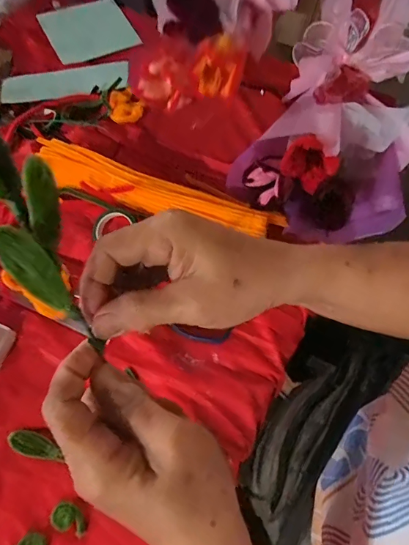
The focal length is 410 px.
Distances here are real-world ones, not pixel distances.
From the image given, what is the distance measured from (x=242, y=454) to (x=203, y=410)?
5.7 cm

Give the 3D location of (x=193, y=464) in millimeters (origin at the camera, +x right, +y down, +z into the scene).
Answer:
(-5, 91, 194)

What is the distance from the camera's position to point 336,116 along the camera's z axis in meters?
0.473

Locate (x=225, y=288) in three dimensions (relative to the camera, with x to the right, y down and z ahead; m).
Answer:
(0.011, 0.009, 0.216)

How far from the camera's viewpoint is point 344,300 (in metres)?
0.267

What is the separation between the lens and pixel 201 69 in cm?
44.7

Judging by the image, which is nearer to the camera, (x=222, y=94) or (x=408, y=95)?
(x=222, y=94)

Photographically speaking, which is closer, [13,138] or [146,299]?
[146,299]

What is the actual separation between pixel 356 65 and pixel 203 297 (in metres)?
0.477

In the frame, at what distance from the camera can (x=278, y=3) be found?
0.484m

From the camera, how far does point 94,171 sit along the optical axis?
0.496 m

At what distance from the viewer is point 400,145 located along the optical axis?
471mm

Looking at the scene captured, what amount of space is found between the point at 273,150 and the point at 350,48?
0.201 m

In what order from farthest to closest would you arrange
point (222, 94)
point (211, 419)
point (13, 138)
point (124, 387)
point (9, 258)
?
point (13, 138) → point (222, 94) → point (211, 419) → point (124, 387) → point (9, 258)

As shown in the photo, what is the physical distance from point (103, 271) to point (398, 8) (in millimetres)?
602

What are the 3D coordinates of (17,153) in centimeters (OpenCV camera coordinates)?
(-25.0, -15.9, 54.4)

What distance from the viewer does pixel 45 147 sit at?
50.2cm

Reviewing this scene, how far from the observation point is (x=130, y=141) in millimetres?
565

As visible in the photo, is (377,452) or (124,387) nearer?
(124,387)

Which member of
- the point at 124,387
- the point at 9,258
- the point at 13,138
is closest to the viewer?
the point at 9,258

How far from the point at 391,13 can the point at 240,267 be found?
0.563 meters

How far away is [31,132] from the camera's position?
0.568m

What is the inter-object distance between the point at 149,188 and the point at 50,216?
0.300 metres
